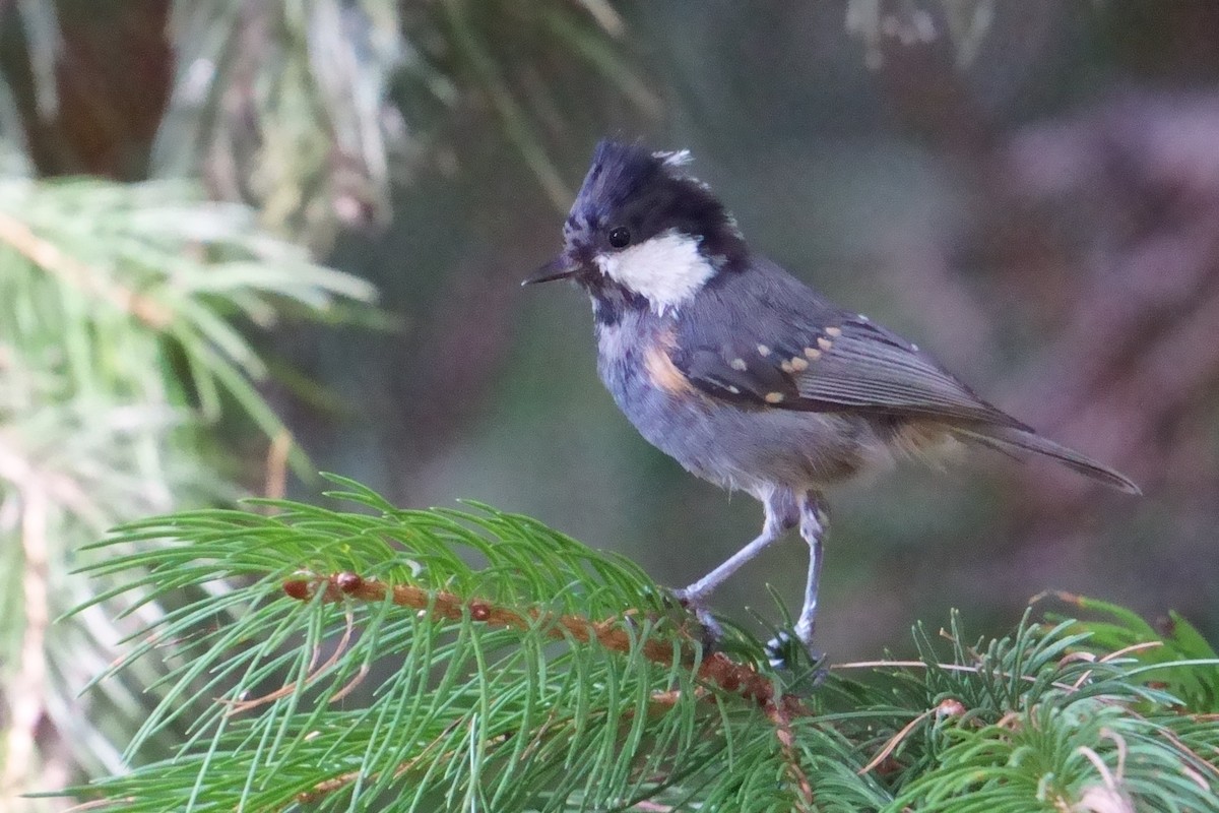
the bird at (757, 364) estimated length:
4.1 inches
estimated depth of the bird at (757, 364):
8.5 inches
